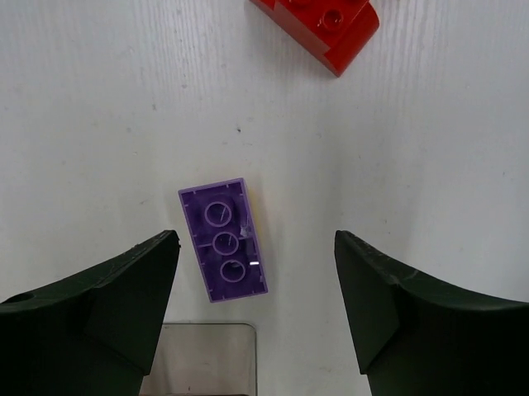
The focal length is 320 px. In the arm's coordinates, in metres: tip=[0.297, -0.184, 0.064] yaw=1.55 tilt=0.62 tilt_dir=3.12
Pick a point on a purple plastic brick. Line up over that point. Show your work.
Purple plastic brick: pixel (217, 212)
Where the gripper would land: (255, 228)
Offset right in the image: about -0.017 m
Offset up in the image: about 0.009 m
Image right, in the arm's axes = (cos(yaw), sin(yaw)) = (cos(1.55), sin(1.55)) = (0.021, 1.000)
Image up, in the arm's axes = (-sin(yaw), cos(yaw)) = (-1.000, 0.021)
Move = offset right * image right + offset up * image up = -0.017 * (0.021, 1.000) + 0.009 * (-1.000, 0.021) = (-0.009, -0.017) m
Target = tip + move = (0.297, -0.184) + (-0.009, -0.017) = (0.288, -0.201) m
Distance to move = sqrt((-0.009)^2 + (-0.017)^2) = 0.019 m
Lined up before moving (within 0.02 m)? 0.019 < 0.02, so yes
